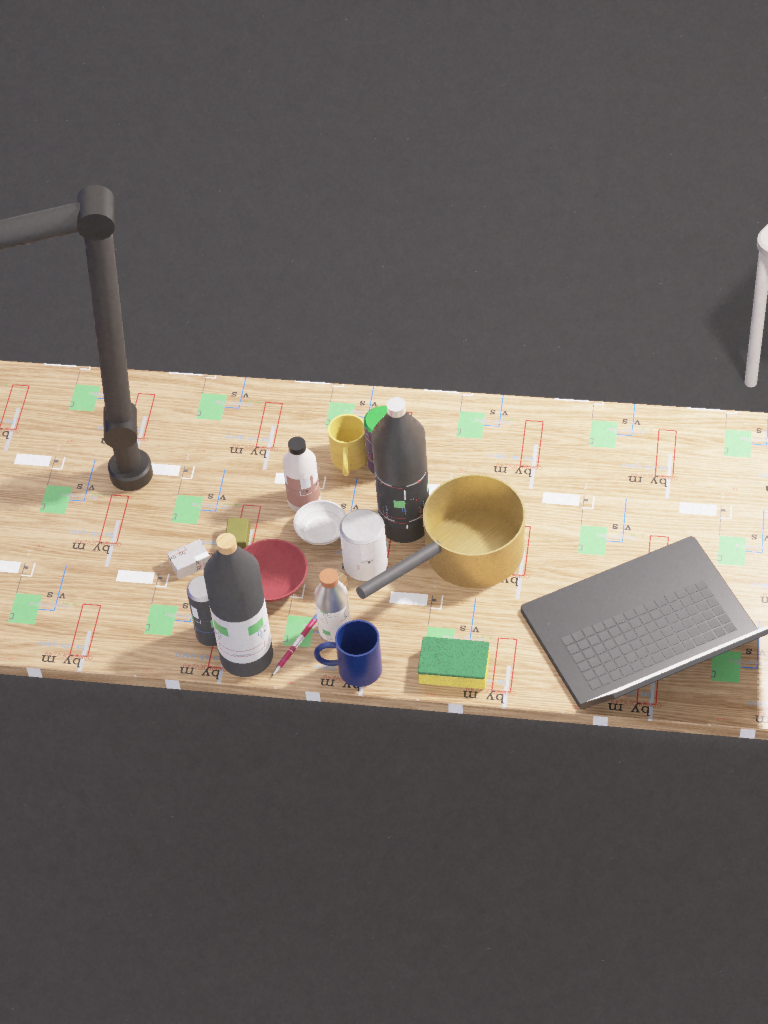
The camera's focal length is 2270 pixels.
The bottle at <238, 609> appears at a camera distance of 3.55 metres.
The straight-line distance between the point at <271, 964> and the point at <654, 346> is 1.76 metres.
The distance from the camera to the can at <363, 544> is 3.72 metres.
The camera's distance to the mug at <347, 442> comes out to 3.89 metres.
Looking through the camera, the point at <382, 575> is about 3.66 metres away.
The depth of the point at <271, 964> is 4.36 metres.
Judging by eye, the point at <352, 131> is 5.77 metres from the camera.
